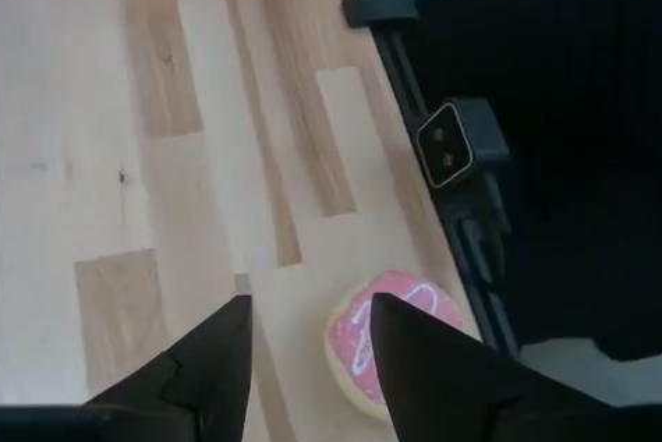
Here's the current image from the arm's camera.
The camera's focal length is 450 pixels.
The left-right offset of the pink-frosted donut near [349, 340] with respect to the end effector is 29 mm to the right.
In the wrist view, the vertical jog that puts the tool tip in line with the pink-frosted donut near [349, 340] is 81 mm down.
